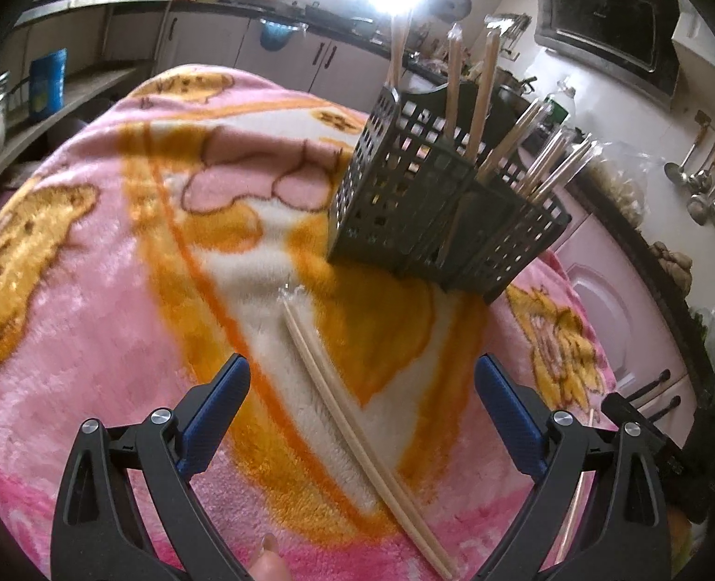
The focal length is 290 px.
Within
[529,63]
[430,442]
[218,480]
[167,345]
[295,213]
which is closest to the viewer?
[218,480]

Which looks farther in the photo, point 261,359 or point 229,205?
point 229,205

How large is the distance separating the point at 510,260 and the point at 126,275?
29.0 centimetres

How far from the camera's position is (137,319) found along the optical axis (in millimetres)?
119

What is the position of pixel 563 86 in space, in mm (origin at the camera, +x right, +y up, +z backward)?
(895, 876, -756)

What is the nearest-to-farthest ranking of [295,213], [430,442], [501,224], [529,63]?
1. [430,442]
2. [501,224]
3. [295,213]
4. [529,63]

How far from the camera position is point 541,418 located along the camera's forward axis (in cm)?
6.8

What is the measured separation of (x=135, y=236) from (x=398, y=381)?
0.638ft

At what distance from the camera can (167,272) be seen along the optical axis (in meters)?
0.143

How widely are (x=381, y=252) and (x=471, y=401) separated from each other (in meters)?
0.128

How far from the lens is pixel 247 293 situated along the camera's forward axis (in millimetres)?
160

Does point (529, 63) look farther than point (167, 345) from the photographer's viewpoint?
Yes

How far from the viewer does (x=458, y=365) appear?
0.197m

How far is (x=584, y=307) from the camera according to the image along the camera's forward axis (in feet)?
1.465

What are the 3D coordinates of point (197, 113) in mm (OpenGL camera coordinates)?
(-200, 218, -266)

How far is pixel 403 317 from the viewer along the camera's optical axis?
8.00 inches

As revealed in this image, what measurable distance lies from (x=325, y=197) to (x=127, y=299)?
192 millimetres

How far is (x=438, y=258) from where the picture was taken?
223 mm

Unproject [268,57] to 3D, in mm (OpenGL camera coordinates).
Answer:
(-421, 1084, -963)

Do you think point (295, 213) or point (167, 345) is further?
point (295, 213)

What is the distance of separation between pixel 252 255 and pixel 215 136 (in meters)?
0.151

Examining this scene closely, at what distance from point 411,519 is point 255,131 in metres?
0.339

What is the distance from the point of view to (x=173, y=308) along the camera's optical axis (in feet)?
0.438
